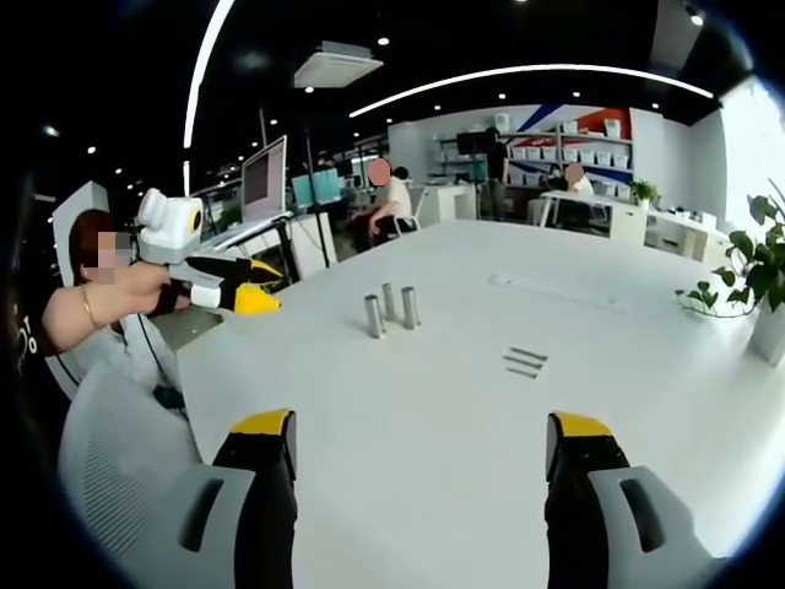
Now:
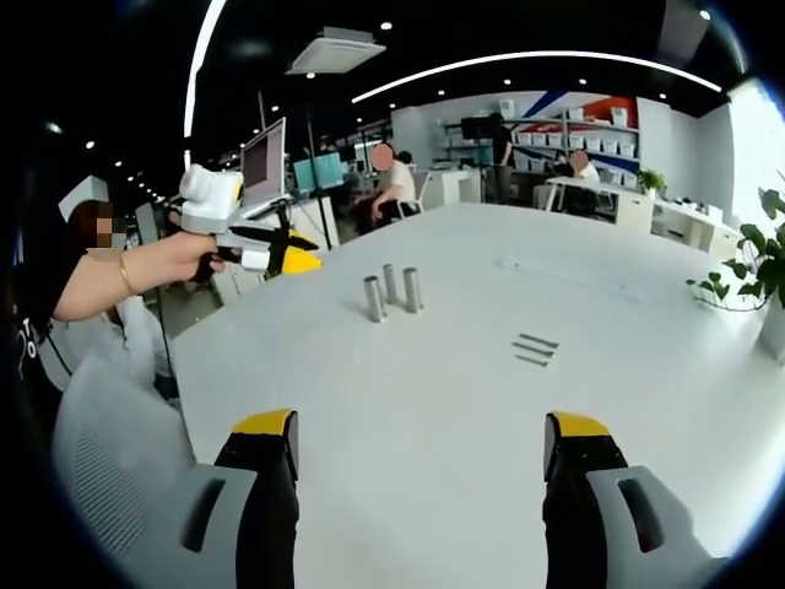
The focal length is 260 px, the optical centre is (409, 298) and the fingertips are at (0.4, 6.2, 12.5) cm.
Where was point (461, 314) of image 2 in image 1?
[456, 330]
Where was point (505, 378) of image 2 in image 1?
[497, 389]
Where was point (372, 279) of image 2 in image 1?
[372, 297]
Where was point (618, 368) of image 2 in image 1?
[607, 378]
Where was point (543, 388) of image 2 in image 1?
[534, 399]
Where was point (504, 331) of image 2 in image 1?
[496, 346]
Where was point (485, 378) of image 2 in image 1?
[478, 390]
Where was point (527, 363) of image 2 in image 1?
[517, 375]
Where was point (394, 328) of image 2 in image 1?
[392, 343]
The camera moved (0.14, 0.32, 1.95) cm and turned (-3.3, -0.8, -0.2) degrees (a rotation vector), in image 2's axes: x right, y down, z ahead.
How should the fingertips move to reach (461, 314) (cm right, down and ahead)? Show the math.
Same point in image 1: (456, 330)
Lens distortion: small
With the camera's turn undone = (456, 330) rotated by (3.3, 0.8, 0.2) degrees = (459, 315)
Disparity in x = 459 − 461 = -2 px, too small to triangulate
Depth by eye ≈ 36.3 cm
Right of the camera = (x − centre x) × depth ÷ focal length = (461 − 409) × 36.3 ÷ 260 = 7.3 cm
Down from the camera = (y − centre y) × depth ÷ focal length = (314 − 298) × 36.3 ÷ 260 = 2.2 cm
From the fingertips = (right, down, depth) − fingertips = (7.3, 2.2, 36.3) − (0.4, 6.2, 12.5) = (6.9, -4.0, 23.8) cm
If I closed now, would that point be between the fingertips? no
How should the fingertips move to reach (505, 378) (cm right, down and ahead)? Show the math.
Same point in image 1: (497, 389)
Lens distortion: small
With the camera's turn undone = (497, 389) rotated by (3.3, 0.8, 0.2) degrees = (499, 373)
Disparity in x = 499 − 505 = -6 px, too small to triangulate
Depth by eye ≈ 25.2 cm
Right of the camera ≈ 10.2 cm
Down from the camera ≈ 8.4 cm
From the fingertips = (right, down, depth) − fingertips = (10.2, 8.4, 25.2) − (0.4, 6.2, 12.5) = (9.8, 2.2, 12.7) cm
If I closed now, would that point be between the fingertips? no
